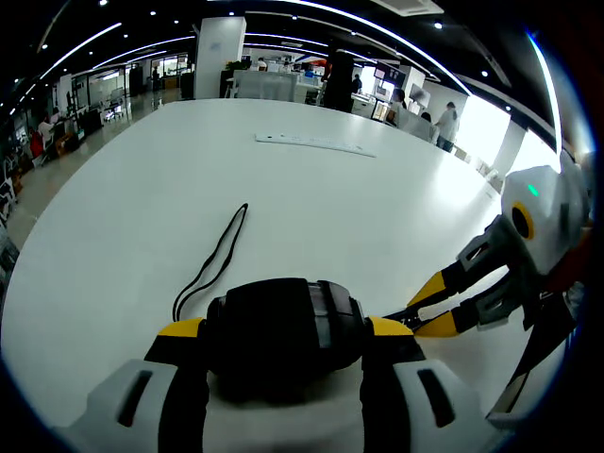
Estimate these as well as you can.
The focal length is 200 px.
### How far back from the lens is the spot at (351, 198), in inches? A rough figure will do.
Roughly 11 inches from the viewpoint.

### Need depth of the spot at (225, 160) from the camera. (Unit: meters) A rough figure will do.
0.30 meters.

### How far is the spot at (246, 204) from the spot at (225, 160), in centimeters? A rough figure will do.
The distance is about 13 centimeters.

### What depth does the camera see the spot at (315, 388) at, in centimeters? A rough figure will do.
Roughly 11 centimeters from the viewpoint.

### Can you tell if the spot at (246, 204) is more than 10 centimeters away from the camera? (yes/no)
Yes

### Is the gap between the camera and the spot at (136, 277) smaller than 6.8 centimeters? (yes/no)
No

